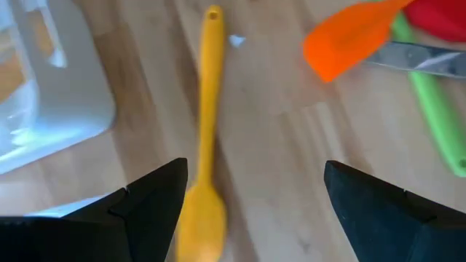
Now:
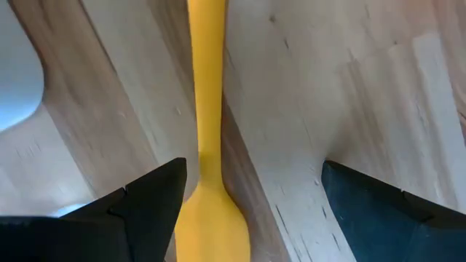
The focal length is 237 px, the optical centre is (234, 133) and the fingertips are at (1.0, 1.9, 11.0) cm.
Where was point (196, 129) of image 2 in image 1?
[199, 146]
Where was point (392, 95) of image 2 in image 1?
[306, 132]
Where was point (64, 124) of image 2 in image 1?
[120, 143]
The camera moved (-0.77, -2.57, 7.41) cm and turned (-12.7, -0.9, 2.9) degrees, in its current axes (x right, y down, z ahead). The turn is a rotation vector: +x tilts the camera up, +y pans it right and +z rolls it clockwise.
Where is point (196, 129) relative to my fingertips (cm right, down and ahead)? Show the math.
Same point in image 1: (199, 146)
Lens distortion: small
Without the rotation = (199, 146) rotated by (12.7, 0.9, -2.9) degrees = (202, 95)
Shift in y = 95 - 129 = -34 px
Pixels from centre = 95 - 133 = -38 px
Depth = (focal length * move down - pixels from centre * move ahead) / shift = (237 * (-2.57) - (-38) * 7.41) / (-34) = (-609.09 - (-281.58)) / (-34) = -327.51 / (-34) = 9.6 cm
Right of the camera = (x - centre x) * depth / focal length = (196 - 234) * 9.6 / 237 = -1.5 cm
Down from the camera = (y - centre y) * depth / focal length = (129 - 133) * 9.6 / 237 = -0.2 cm
From the fingertips = (right, down, depth) - fingertips = (-1.5, -0.2, 9.6) - (1.0, 1.9, 11.0) = (-2.5, -2.1, -1.4) cm
Would the fingertips close on that exact spot? no
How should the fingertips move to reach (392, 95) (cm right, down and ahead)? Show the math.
Same point in image 1: (306, 132)
Lens distortion: small
Without the rotation = (306, 132) rotated by (12.7, 0.9, -2.9) degrees = (311, 74)
Shift in x = 311 - 392 = -81 px
Pixels from centre = 311 - 234 = 77 px
Depth = (focal length * move right - pixels from centre * move ahead) / shift = (237 * (-0.77) - 77 * 7.41) / (-81) = (-182.49 - 570.57) / (-81) = -753.06 / (-81) = 9.3 cm
Right of the camera = (x - centre x) * depth / focal length = (392 - 234) * 9.3 / 237 = 6.2 cm
Down from the camera = (y - centre y) * depth / focal length = (95 - 133) * 9.3 / 237 = -1.5 cm
From the fingertips = (right, down, depth) - fingertips = (6.2, -1.5, 9.3) - (1.0, 1.9, 11.0) = (5.2, -3.4, -1.7) cm
Would the fingertips close on that exact spot? no
